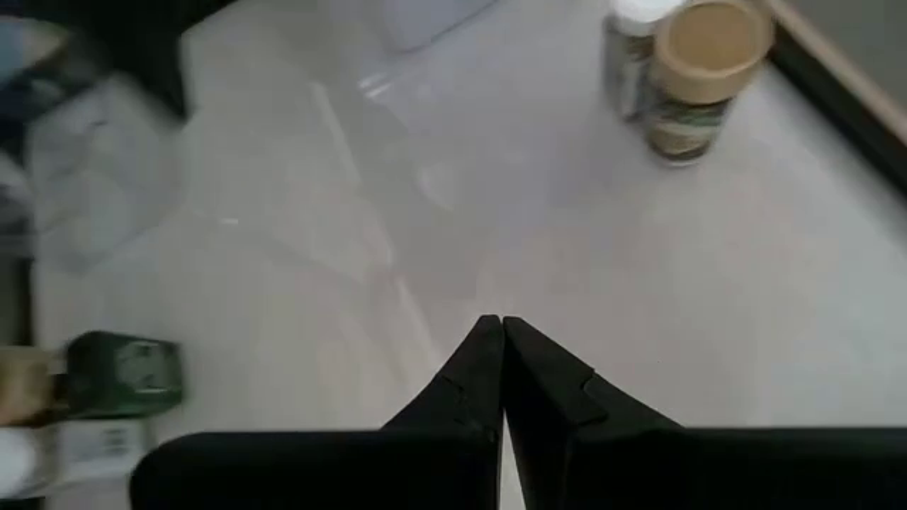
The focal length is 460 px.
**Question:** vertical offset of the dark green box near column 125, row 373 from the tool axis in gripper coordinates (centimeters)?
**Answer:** Down: 15.0 cm.

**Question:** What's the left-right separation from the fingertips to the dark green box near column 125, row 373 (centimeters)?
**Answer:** Left: 26.6 cm.

